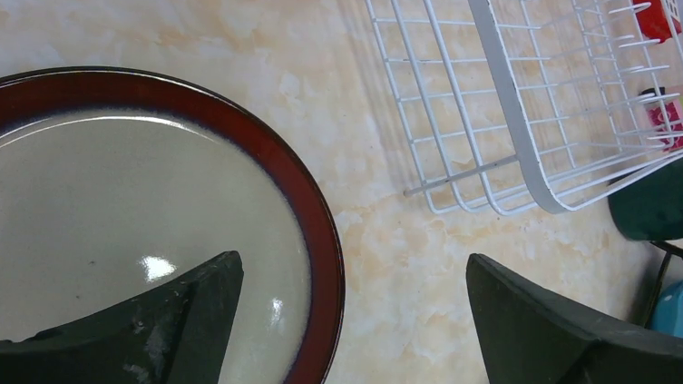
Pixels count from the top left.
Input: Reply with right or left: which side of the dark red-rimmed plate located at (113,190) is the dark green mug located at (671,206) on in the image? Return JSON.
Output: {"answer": "right"}
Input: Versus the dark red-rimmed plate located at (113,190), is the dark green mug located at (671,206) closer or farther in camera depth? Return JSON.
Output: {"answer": "farther"}
